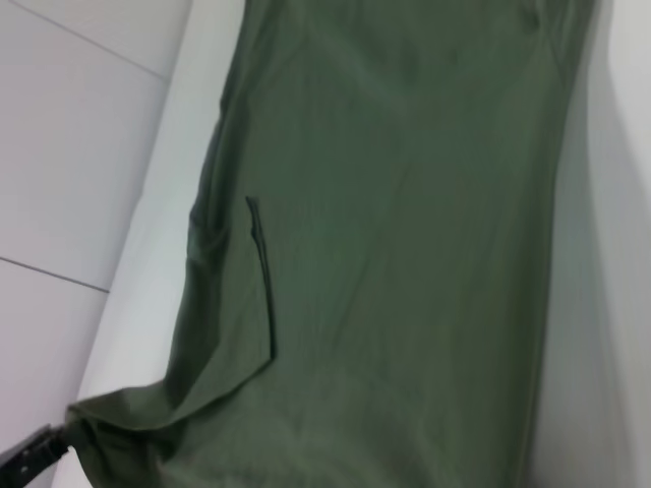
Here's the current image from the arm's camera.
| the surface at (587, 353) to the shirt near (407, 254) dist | 12.0 cm |
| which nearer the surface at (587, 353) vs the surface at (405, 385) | The surface at (587, 353) |
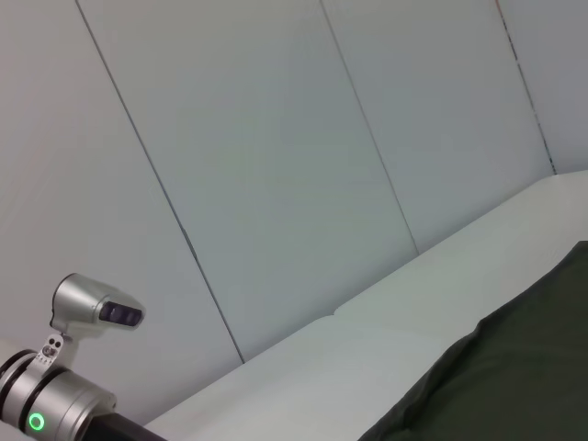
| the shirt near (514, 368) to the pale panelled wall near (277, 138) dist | 54.8 cm |
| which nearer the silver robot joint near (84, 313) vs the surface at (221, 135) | The silver robot joint near (84, 313) |
